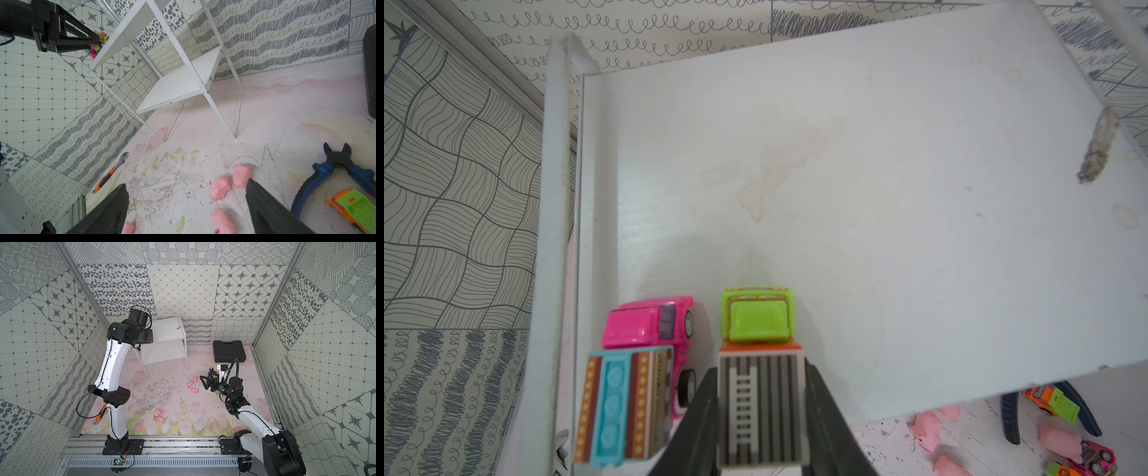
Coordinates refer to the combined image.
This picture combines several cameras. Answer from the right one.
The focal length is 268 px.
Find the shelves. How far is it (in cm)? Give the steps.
Location: (880, 186)
Endpoints: (820, 35), (889, 417)
Apparent size = √((889 - 820)² + (417 - 35)²) = 388 px
Physical size ≈ 19.5 cm
Distance = focal length · physical size / apparent size = 268 · 19.5 / 388 = 13.5 cm
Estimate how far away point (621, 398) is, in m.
0.082
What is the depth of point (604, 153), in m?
0.148
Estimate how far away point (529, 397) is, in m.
0.092
